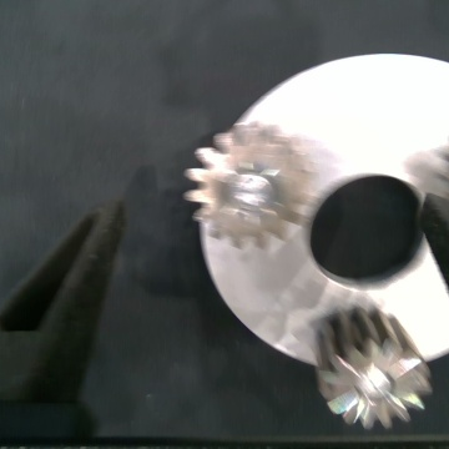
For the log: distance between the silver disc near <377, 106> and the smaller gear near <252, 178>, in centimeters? Straight line: 5.3 cm.
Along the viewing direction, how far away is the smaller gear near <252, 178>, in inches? That's 5.8 in.
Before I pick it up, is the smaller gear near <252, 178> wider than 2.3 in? No
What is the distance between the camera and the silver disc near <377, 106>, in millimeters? Its depth is about 147 mm.
